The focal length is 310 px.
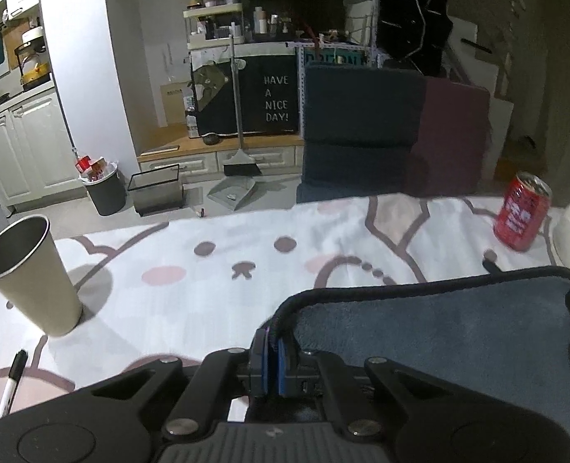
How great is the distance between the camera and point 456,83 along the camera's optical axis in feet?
4.623

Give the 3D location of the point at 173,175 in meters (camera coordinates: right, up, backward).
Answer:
(-0.637, 0.338, -1.693)

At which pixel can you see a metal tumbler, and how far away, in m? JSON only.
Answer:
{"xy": [30, 274], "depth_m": 0.185}

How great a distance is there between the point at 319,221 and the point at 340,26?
1.964 metres

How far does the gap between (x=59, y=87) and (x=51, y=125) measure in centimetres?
28.5

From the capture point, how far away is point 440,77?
4.796 feet

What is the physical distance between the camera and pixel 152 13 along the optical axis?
1.591m

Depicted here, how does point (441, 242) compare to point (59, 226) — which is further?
point (59, 226)

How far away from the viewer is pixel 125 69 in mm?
1504

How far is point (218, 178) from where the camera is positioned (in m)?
1.895

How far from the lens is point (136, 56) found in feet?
5.350

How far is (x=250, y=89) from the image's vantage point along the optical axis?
1.654 meters

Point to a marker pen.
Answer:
(12, 381)

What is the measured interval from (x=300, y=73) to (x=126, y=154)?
115.7cm

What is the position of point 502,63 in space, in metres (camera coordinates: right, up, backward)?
(1.469, 1.194, -1.473)

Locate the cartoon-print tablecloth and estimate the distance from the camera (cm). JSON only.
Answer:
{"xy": [192, 286], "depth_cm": 28.8}

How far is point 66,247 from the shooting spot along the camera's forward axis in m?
0.338

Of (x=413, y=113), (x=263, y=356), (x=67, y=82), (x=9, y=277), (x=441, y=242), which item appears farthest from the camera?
(x=67, y=82)

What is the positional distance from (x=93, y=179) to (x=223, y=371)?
1.883 meters

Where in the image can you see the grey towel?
(432, 328)
